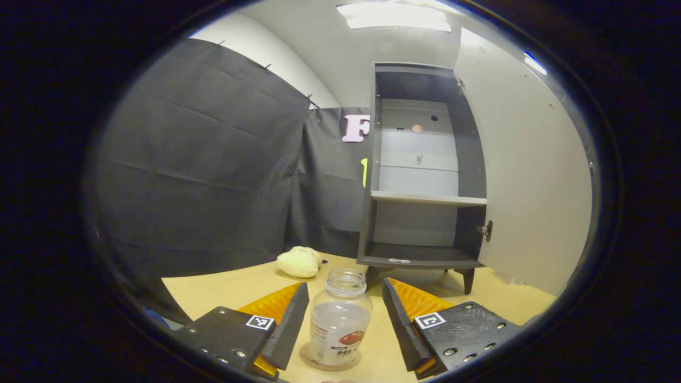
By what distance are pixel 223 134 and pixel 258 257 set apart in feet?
3.005

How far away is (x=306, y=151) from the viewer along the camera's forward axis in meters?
1.276

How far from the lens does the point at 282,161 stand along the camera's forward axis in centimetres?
116.0

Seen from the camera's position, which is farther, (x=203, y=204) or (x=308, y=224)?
(x=308, y=224)

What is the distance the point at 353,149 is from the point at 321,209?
547mm

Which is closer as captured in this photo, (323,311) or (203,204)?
(323,311)

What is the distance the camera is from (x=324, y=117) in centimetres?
134.6

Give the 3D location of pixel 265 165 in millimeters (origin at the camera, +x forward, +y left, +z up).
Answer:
(1092, 523, 225)

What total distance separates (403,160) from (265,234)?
3.217 feet

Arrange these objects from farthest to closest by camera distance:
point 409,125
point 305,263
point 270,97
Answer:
point 270,97 > point 409,125 > point 305,263

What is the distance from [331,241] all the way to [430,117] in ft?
3.431

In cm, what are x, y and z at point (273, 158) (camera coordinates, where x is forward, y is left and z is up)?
(113.9, 48.4, 29.4)

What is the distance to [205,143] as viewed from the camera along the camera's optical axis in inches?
27.08

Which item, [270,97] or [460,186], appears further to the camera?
[270,97]

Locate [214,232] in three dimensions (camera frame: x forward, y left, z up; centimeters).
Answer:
(74.1, 70.5, -24.2)

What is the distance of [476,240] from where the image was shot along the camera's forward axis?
1.323 feet

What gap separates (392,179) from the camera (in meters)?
0.744

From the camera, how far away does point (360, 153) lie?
3.931ft

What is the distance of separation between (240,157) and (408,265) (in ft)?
3.527

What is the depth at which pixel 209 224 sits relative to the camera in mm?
720

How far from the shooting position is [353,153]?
1208mm

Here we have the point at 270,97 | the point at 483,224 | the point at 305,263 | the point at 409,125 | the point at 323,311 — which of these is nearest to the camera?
the point at 323,311

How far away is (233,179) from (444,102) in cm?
132.9
